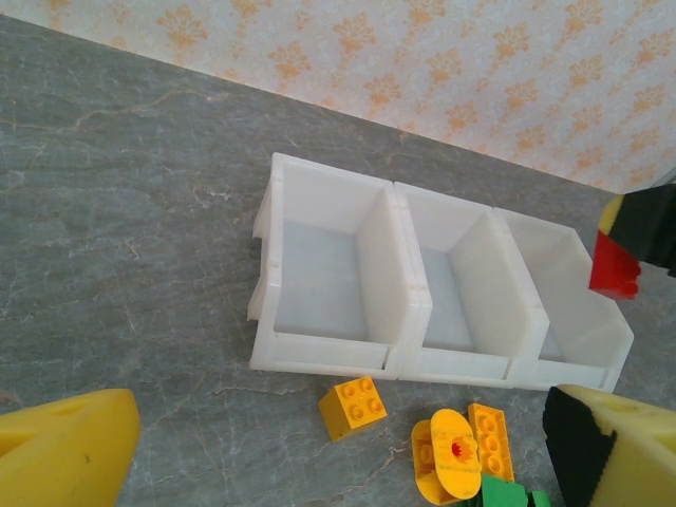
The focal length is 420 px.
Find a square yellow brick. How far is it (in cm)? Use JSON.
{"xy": [353, 406], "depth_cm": 29.6}
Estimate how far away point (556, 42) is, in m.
0.585
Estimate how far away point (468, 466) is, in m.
0.307
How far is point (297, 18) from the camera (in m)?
0.527
